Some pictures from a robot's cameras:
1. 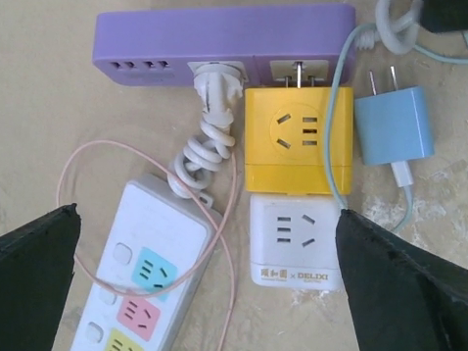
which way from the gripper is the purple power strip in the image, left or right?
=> left
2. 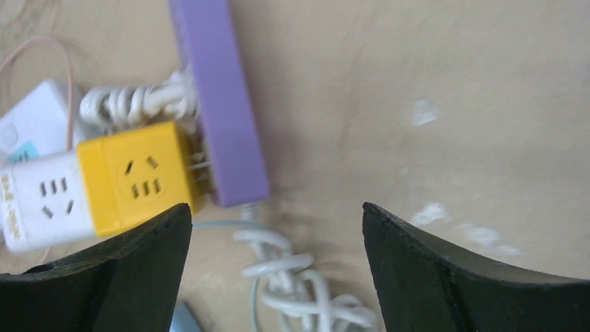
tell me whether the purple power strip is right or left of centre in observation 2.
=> left
